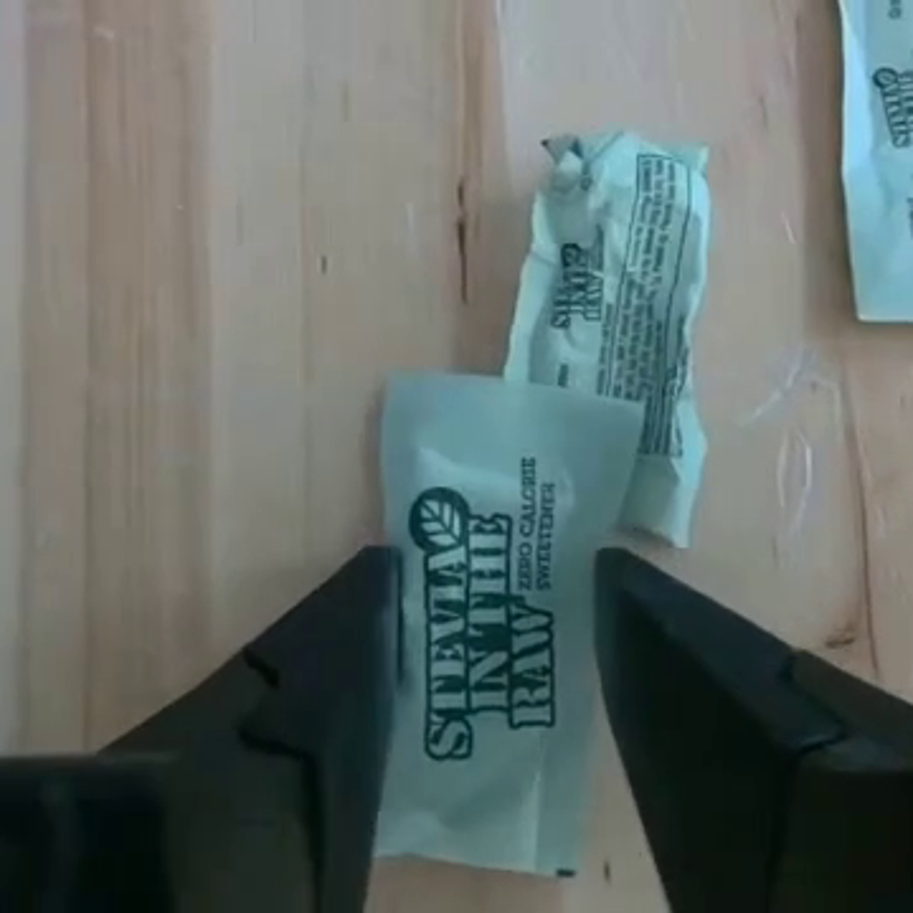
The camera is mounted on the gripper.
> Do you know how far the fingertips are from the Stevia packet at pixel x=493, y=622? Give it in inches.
I'd put it at 0.3 in.
